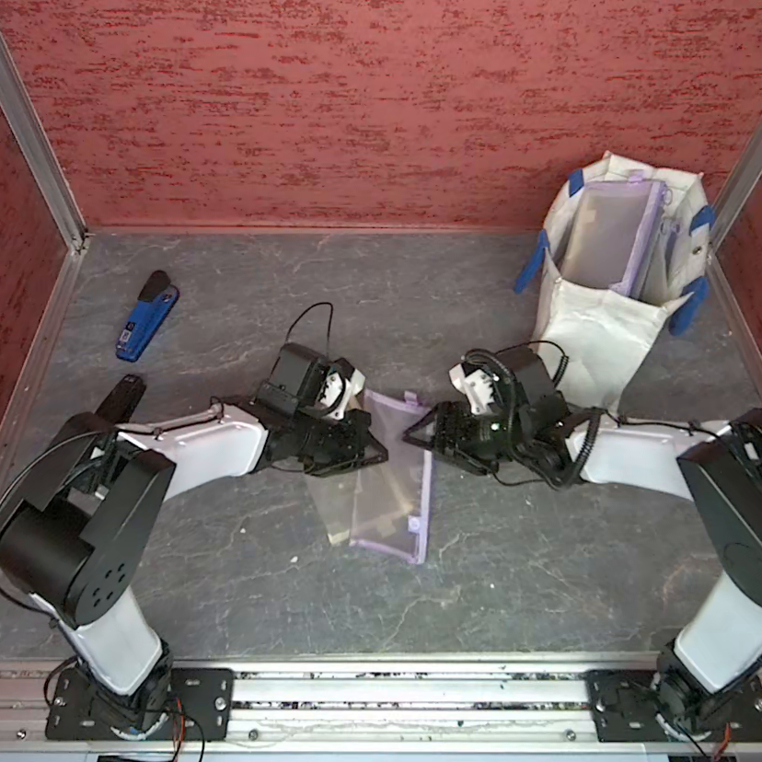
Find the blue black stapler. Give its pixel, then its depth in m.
(158, 295), 1.119 m
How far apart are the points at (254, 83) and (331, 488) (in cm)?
61.2
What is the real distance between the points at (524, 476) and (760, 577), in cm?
45.8
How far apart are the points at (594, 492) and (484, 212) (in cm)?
53.5
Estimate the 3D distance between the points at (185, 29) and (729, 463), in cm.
85.9
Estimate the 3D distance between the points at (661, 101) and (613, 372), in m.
0.443
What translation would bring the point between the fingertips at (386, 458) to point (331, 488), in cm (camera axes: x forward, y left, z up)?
2.8, 7.6, -4.8
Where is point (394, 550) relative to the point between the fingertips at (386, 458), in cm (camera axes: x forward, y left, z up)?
-4.4, -0.8, -10.7
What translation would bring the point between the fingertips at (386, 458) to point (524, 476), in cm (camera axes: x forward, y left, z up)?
4.2, -19.4, -3.5
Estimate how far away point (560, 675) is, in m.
0.789
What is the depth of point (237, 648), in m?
0.794
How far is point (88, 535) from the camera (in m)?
0.469
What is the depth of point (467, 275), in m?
1.176
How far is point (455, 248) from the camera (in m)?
1.215
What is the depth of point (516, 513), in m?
0.904
